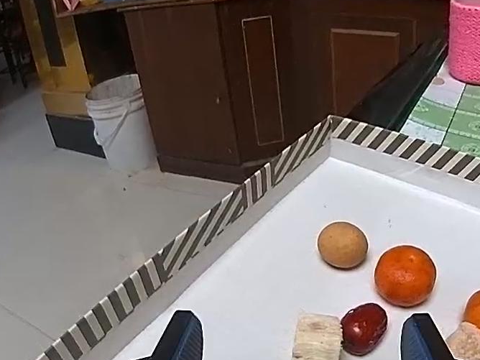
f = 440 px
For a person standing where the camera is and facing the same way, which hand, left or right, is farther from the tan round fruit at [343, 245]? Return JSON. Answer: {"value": "left"}
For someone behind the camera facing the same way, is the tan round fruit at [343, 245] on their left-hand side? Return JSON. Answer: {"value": "no"}
